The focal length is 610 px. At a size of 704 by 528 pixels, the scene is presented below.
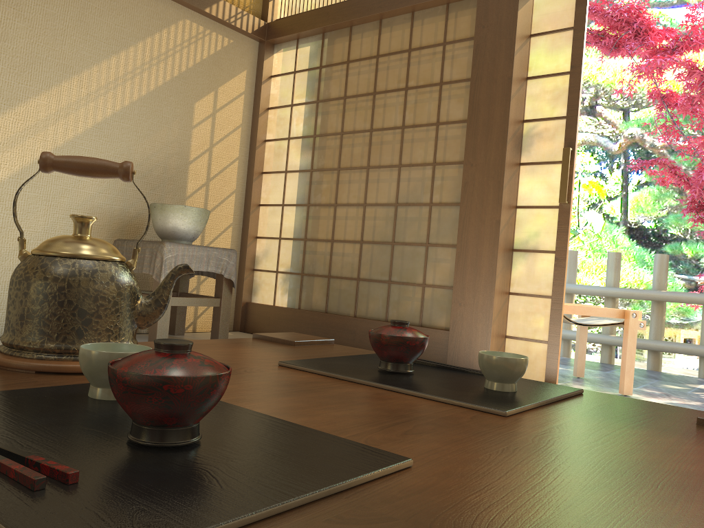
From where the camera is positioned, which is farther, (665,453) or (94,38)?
(94,38)

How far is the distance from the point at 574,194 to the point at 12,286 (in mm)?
9040

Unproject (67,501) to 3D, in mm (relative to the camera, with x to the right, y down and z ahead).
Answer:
(-172, 144, 369)

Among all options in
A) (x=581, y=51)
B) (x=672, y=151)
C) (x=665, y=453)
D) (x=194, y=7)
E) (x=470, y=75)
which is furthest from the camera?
(x=672, y=151)

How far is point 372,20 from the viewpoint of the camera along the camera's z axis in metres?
4.11

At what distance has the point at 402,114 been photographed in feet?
12.9

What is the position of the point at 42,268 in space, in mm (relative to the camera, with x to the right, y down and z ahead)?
(-409, 6, 804)

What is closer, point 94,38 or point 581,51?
point 581,51

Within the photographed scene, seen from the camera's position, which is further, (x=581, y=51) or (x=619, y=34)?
(x=619, y=34)

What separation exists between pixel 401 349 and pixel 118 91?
3468 mm

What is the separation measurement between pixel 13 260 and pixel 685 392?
14.3 feet

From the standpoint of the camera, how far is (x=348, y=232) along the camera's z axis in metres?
4.14

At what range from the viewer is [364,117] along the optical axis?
13.5ft

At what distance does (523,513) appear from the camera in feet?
1.43

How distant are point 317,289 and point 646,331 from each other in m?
6.14

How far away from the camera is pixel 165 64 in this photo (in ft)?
13.3

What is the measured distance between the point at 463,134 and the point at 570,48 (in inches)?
29.0

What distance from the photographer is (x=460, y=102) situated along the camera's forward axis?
3.68 m

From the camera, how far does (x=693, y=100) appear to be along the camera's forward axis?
5.18 meters

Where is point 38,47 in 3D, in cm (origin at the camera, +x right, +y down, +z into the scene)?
(-176, -122, 343)

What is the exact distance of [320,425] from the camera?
2.08ft

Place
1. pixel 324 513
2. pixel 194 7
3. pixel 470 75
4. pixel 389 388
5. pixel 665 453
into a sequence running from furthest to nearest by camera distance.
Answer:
pixel 194 7, pixel 470 75, pixel 389 388, pixel 665 453, pixel 324 513

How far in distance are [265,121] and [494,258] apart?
7.35 ft
